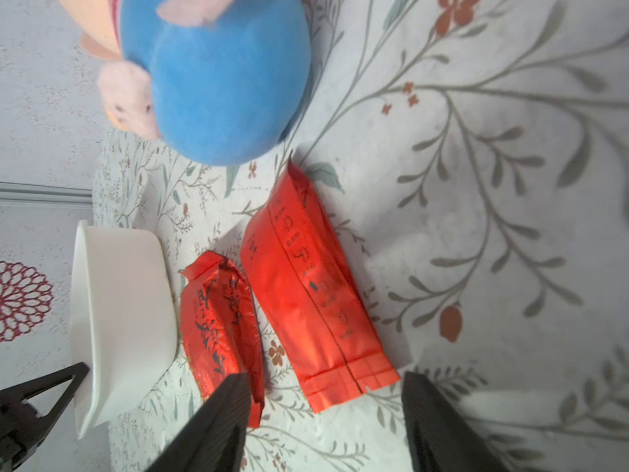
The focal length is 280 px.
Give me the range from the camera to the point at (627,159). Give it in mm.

Somewhere near 59mm.

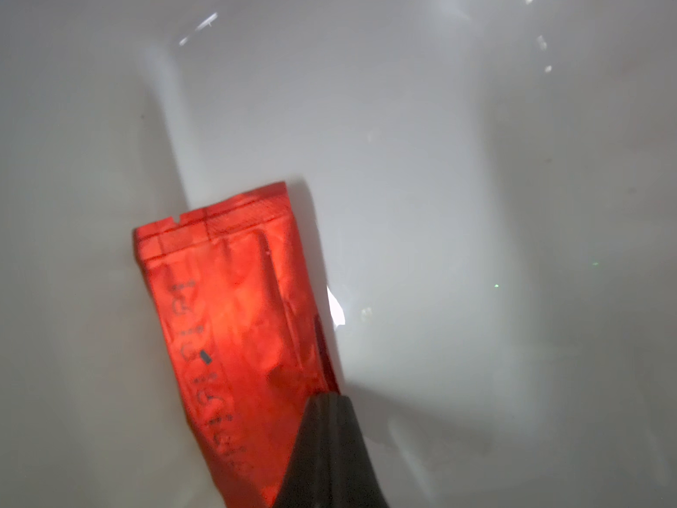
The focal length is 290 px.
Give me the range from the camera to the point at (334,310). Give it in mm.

Somewhere near 108mm.

